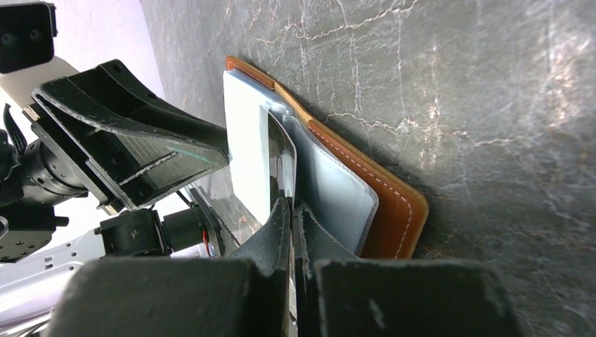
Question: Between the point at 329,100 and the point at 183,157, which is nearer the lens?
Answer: the point at 329,100

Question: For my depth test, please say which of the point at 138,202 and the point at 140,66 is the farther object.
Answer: the point at 140,66

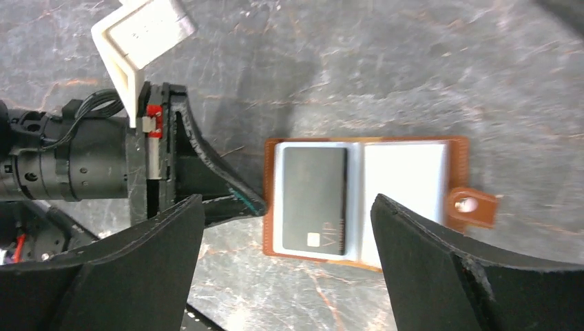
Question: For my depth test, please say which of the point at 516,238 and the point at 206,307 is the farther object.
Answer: the point at 206,307

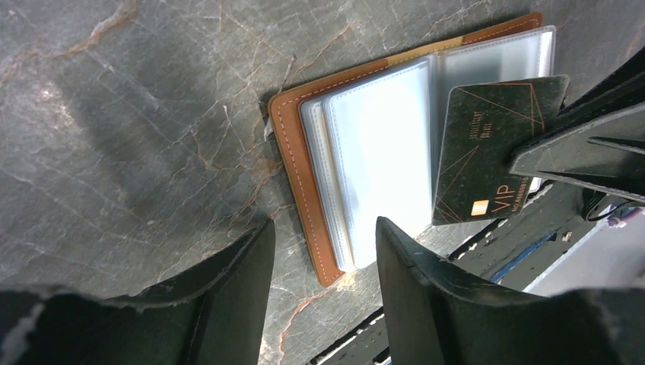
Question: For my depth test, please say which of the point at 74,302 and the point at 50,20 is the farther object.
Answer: the point at 50,20

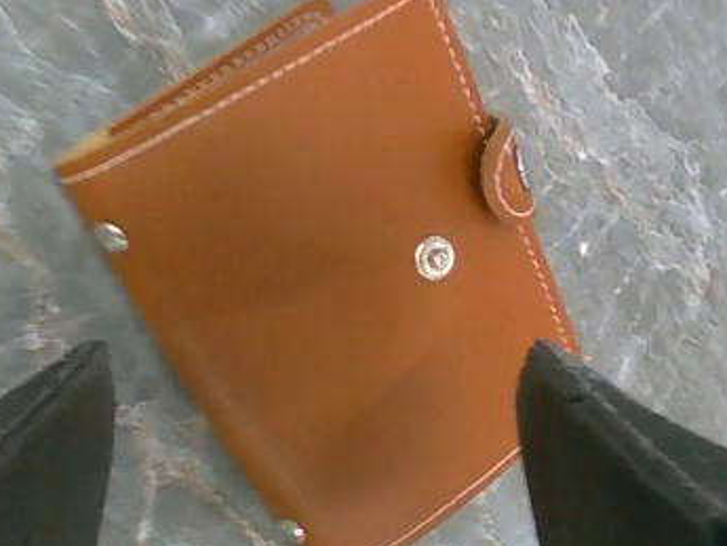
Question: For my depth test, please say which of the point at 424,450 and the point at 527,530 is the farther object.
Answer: the point at 527,530

